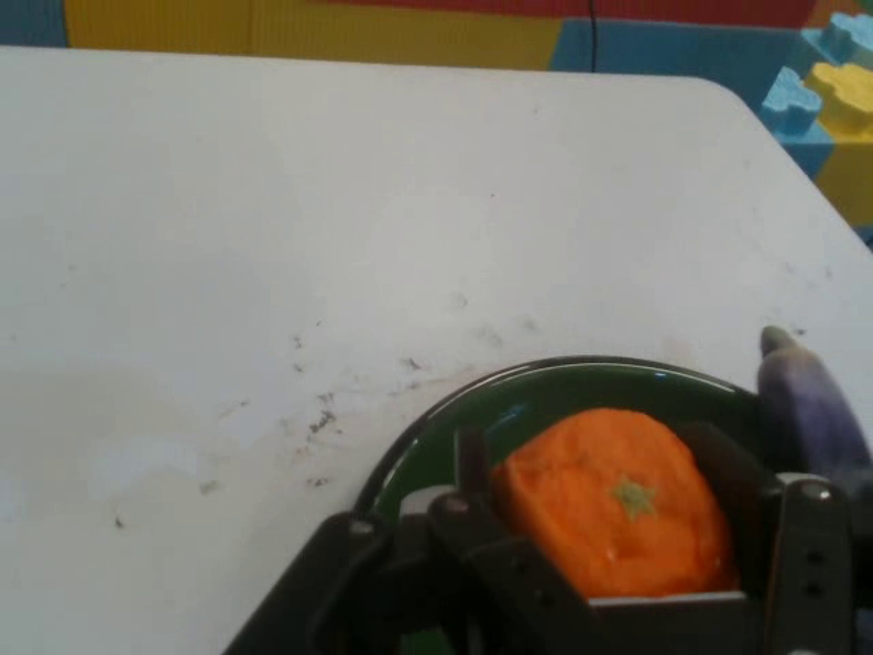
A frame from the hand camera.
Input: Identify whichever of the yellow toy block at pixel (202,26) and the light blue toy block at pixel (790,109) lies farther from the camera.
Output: light blue toy block
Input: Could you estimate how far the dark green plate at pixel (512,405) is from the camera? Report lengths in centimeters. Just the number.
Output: 30.8
